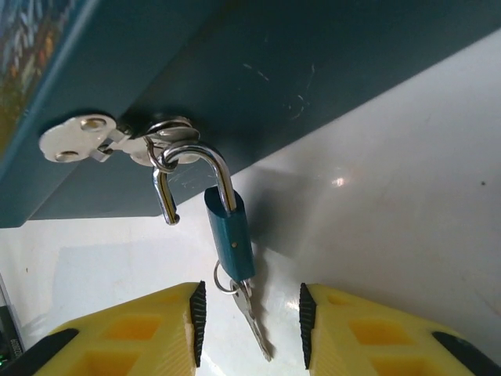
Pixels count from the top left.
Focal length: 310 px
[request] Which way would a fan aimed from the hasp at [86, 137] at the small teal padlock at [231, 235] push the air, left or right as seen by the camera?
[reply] Right
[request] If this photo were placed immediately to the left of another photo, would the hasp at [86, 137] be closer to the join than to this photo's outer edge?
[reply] No
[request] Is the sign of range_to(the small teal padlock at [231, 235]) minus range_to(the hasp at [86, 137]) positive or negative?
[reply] Positive
